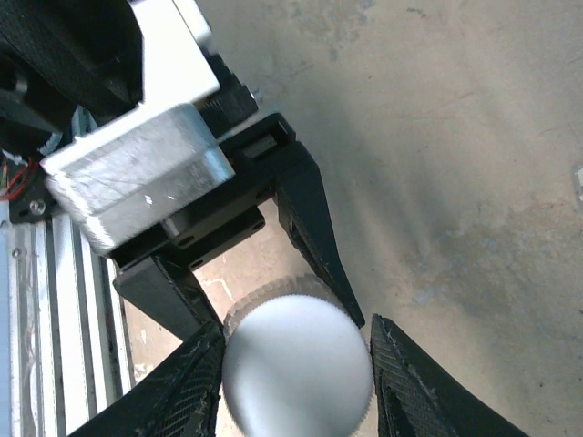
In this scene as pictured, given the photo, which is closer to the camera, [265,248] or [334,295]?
[334,295]

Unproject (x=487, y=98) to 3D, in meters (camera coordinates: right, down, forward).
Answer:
(0.187, -0.112, 0.337)

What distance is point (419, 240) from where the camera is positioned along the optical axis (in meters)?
0.307

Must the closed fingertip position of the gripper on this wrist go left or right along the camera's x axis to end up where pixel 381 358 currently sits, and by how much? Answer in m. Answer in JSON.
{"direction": "right", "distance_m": 0.020}

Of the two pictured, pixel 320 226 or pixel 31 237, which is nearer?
pixel 320 226

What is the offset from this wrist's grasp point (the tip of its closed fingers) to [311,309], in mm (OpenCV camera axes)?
(4, -5, 9)

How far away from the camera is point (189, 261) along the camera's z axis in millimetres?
191

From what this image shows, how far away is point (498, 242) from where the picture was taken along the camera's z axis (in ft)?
0.973

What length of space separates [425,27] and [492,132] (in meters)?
0.137

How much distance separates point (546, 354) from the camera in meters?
0.267

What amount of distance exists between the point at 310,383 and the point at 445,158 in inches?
11.15

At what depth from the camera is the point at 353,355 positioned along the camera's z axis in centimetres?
10.1

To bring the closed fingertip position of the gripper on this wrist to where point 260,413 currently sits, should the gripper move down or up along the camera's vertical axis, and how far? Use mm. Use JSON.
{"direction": "down", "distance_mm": 20}

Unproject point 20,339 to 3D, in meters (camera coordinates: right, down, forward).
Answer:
(-0.255, 0.115, 0.332)

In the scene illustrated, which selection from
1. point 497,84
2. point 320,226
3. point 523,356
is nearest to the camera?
point 320,226

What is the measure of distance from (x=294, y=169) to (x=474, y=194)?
0.223m

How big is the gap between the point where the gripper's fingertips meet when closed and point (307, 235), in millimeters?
66

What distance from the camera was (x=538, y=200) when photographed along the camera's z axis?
30.2 cm

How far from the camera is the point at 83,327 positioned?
1.078 feet

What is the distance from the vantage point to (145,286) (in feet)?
0.467

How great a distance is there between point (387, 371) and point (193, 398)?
4.3 cm

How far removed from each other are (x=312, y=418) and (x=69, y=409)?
311 mm

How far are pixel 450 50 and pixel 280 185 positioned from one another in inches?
12.06

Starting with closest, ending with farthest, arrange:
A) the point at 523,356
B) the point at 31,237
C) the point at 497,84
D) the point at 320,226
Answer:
1. the point at 320,226
2. the point at 523,356
3. the point at 497,84
4. the point at 31,237

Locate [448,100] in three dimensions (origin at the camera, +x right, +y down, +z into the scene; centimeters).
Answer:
(15.2, -11.2, 34.3)

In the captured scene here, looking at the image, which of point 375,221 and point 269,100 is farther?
point 269,100

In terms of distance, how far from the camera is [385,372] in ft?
0.265
